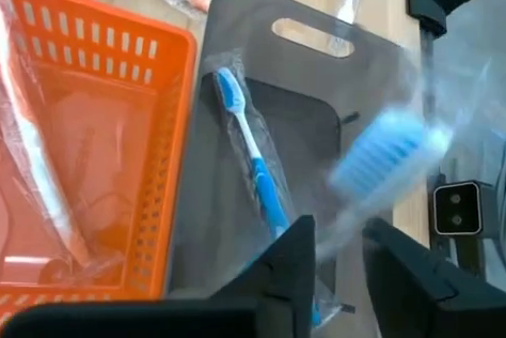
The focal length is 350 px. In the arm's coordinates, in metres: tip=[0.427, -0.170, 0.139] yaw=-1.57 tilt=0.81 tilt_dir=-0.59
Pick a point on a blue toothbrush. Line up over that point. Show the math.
Blue toothbrush: at (274, 205)
Spot straight below the gripper: (217, 249)
Offset right in the picture ≈ 0.032 m
Offset up in the picture ≈ 0.028 m
Picture right, in the arm's axes = (cos(yaw), sin(yaw)) = (cos(-1.57), sin(-1.57)) = (0.001, -1.000)
Picture up, in the arm's axes = (-sin(yaw), cos(yaw)) = (1.000, 0.001)
Move = offset right × picture right + offset up × picture up = 0.032 × (0.001, -1.000) + 0.028 × (1.000, 0.001) = (0.028, -0.032) m
Target = tip + move = (0.427, -0.170) + (0.028, -0.032) = (0.455, -0.202) m
Length of the move = √(0.028² + (-0.032)²) = 0.043 m
Already lined up (within 0.02 m)? 0.043 ≥ 0.02, so no
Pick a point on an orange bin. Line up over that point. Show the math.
Orange bin: at (113, 59)
Spot straight below the gripper: (217, 249)
Offset right in the picture ≈ -0.074 m
Offset up in the picture ≈ 0.102 m
Picture right, in the arm's axes = (cos(yaw), sin(yaw)) = (cos(-1.57), sin(-1.57)) = (0.001, -1.000)
Picture up, in the arm's axes = (-sin(yaw), cos(yaw)) = (1.000, 0.001)
Move = offset right × picture right + offset up × picture up = -0.074 × (0.001, -1.000) + 0.102 × (1.000, 0.001) = (0.102, 0.074) m
Target = tip + move = (0.427, -0.170) + (0.102, 0.074) = (0.529, -0.096) m
Length of the move = √(0.102² + 0.074²) = 0.126 m
Already lined up (within 0.02 m)? 0.126 ≥ 0.02, so no
